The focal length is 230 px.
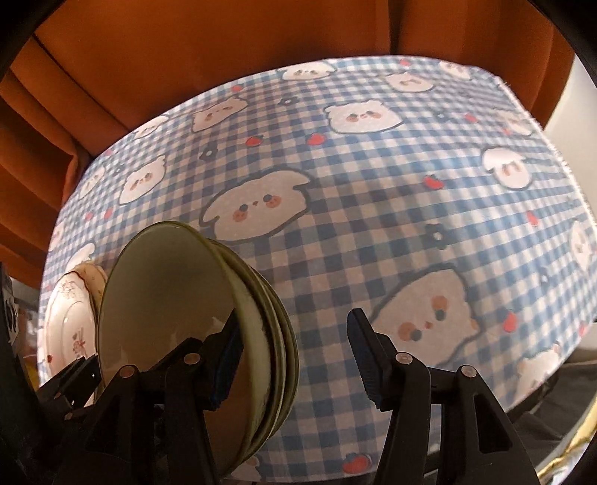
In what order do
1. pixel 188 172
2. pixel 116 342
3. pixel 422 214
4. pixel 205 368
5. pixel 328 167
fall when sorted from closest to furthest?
1. pixel 205 368
2. pixel 116 342
3. pixel 422 214
4. pixel 328 167
5. pixel 188 172

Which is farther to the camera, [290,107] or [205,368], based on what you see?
[290,107]

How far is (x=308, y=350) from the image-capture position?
16.8 cm

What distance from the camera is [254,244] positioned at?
20.8 centimetres

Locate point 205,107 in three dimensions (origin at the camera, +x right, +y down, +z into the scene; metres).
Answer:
(-0.166, -0.272, 0.332)

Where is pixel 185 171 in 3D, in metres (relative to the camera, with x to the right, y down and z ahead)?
(-0.150, -0.113, 0.268)

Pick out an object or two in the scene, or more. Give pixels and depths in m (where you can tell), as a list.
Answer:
- checked tablecloth [373,231]: 0.195 m
- orange curtain [186,56]

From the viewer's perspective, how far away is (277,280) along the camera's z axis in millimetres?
193

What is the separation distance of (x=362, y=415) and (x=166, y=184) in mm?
340

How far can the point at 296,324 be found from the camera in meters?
0.177

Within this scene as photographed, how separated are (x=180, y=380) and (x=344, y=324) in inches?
5.33

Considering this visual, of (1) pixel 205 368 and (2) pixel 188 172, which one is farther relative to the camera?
(2) pixel 188 172

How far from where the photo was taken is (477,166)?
0.663ft

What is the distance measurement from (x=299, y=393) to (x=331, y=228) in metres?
0.142

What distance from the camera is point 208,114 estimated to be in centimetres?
31.7

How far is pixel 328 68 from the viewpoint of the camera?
32.1 cm

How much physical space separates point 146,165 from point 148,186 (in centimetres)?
6.0

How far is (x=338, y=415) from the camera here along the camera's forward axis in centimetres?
14.5
